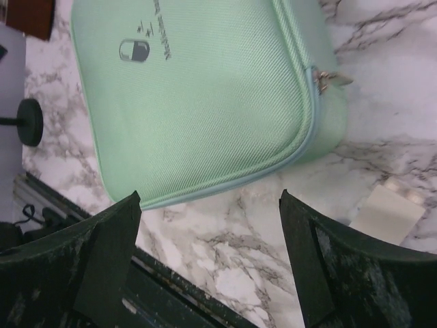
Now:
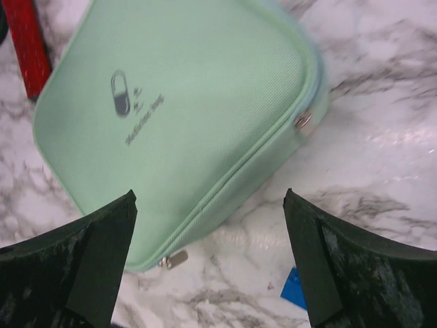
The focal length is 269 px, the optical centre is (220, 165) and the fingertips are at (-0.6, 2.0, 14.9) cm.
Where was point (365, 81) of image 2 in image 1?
out of view
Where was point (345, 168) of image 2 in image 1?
[423, 113]
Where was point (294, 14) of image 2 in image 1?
out of view
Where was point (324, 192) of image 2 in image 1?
[386, 141]
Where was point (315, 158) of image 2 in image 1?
[383, 95]
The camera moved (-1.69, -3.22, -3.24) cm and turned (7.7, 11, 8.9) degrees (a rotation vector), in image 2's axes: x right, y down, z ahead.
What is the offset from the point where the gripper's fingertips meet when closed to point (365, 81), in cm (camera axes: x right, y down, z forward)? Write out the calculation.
Same point in image 1: out of view, so can't triangulate
Depth by eye ≈ 24.6 cm
Right of the camera ≈ 13.5 cm
Down from the camera ≈ -7.8 cm
Offset = (right, down, depth) − fingertips = (13.5, -7.8, 24.6) − (-0.6, 2.0, 14.9) = (14.1, -9.8, 9.7) cm
Between the fingers? no
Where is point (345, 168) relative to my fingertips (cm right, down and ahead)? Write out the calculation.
Same point in image 1: (423, 113)
Lens distortion: small
With the camera's turn undone = (423, 113) rotated by (-7.7, -11, -8.9) degrees = (342, 130)
Parallax in y = 130 − 168 = -38 px
Pixels from centre = 130 − 165 = -35 px
Depth = (focal length × move down − pixels from centre × move ahead) ÷ parallax = (269 × (-3.22) − (-35) × (-3.24)) ÷ (-38) = (-866.18 − 113.4) ÷ (-38) = -979.58 ÷ (-38) = 25.8 cm
Right of the camera = (x − centre x) × depth ÷ focal length = (345 − 220) × 25.8 ÷ 269 = 12.0 cm
Down from the camera = (y − centre y) × depth ÷ focal length = (168 − 165) × 25.8 ÷ 269 = 0.3 cm
Offset = (right, down, depth) − fingertips = (12.0, 0.3, 25.8) − (-0.6, 2.0, 14.9) = (12.6, -1.7, 10.9) cm
Between the fingers? no
